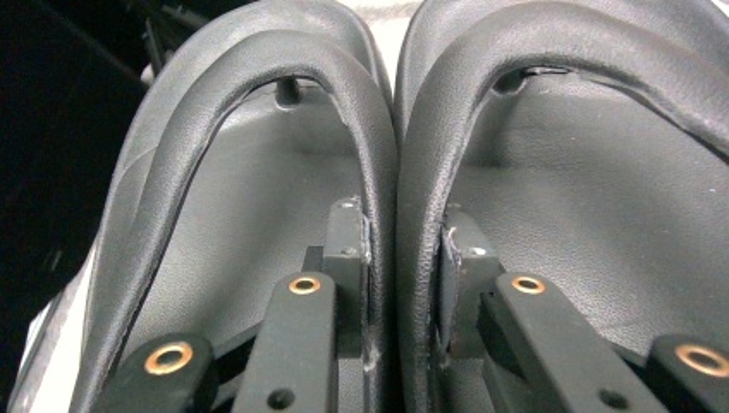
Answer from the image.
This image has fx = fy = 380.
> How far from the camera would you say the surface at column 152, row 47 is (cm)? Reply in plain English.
I'd say 112.3 cm.
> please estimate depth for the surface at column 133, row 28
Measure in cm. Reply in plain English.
Depth: 111.6 cm.
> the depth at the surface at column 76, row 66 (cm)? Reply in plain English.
The depth is 94.9 cm.
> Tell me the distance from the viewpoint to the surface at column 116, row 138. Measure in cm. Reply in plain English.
Its depth is about 109.7 cm.
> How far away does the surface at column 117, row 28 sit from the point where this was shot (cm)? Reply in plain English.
Estimated at 107.6 cm.
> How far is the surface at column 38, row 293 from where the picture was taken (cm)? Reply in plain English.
The depth is 103.8 cm.
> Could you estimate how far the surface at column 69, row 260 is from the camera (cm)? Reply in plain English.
The surface at column 69, row 260 sits about 108.7 cm away.
